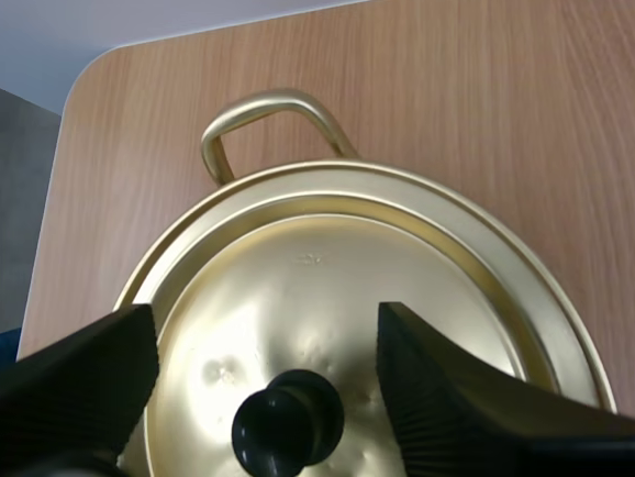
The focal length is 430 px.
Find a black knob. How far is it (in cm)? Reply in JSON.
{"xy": [288, 428], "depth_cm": 11.1}
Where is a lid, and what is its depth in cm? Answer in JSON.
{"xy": [315, 268], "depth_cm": 15.1}
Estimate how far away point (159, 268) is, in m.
0.166
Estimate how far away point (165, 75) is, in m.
0.290
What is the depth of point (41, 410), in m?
0.072
